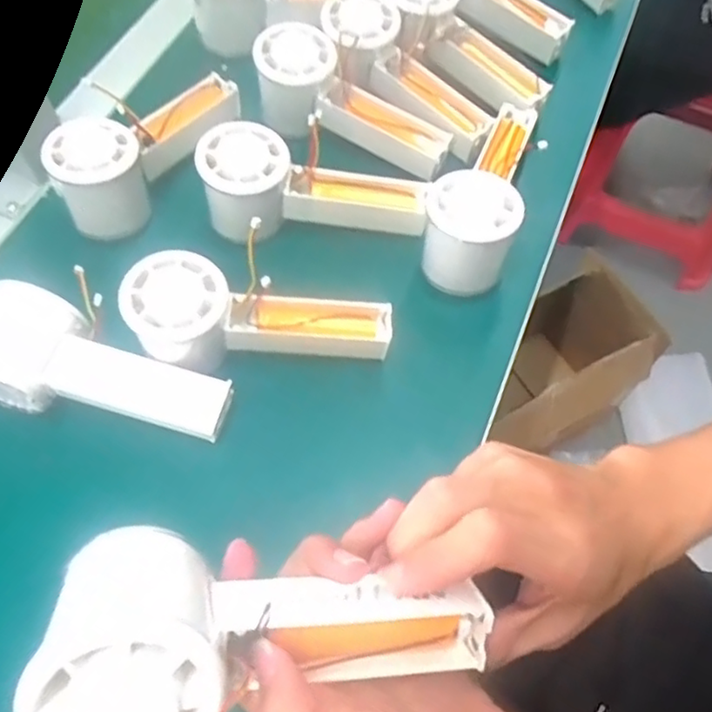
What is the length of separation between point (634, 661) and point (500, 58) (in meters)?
0.442

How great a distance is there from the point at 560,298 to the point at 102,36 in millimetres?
1781

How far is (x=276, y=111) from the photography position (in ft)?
1.580

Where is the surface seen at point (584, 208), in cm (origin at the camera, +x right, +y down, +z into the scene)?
(43.4, -28.0, 122.6)

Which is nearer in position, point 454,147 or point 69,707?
point 69,707

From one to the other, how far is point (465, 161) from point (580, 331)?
2.466 ft

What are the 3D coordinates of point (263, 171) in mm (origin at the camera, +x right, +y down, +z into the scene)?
(-57, -113, 398)

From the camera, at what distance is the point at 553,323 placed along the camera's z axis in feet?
3.833

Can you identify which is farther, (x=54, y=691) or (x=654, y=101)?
(x=654, y=101)

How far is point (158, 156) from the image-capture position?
0.442 metres

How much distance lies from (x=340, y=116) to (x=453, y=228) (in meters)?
0.141

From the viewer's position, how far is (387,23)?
0.463 m

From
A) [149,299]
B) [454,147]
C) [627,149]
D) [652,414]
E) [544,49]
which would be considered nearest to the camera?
[149,299]

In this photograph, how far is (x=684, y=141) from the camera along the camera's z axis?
136.6 centimetres

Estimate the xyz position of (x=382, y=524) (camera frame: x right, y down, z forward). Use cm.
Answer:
(1.1, 6.7, 25.5)

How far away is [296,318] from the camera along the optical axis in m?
0.381

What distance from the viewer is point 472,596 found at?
9.48 inches

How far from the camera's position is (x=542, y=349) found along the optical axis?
3.966 ft

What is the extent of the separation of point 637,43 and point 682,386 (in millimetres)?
593

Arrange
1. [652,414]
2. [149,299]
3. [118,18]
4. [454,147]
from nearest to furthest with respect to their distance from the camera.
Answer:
[149,299]
[454,147]
[652,414]
[118,18]

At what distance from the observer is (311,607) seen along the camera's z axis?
8.82 inches

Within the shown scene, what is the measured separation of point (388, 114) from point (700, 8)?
26.88 inches

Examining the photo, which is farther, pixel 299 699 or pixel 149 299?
pixel 149 299
